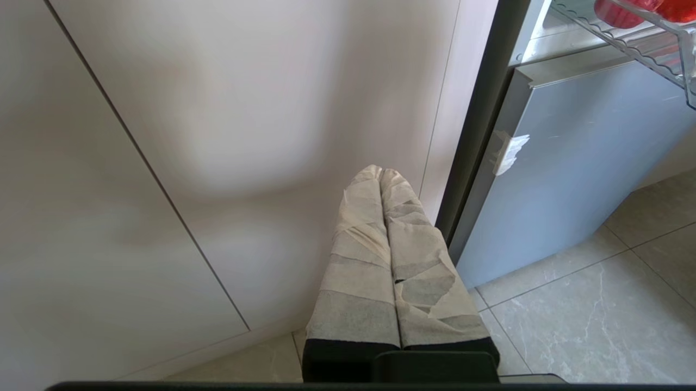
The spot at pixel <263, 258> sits 71 centimetres from the camera.
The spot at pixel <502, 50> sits 56 centimetres from the camera.
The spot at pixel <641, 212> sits 137 centimetres from the camera.
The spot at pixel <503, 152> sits 63 centimetres from the camera.
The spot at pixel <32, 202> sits 43 centimetres from the camera.
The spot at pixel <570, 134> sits 67 centimetres from the camera.
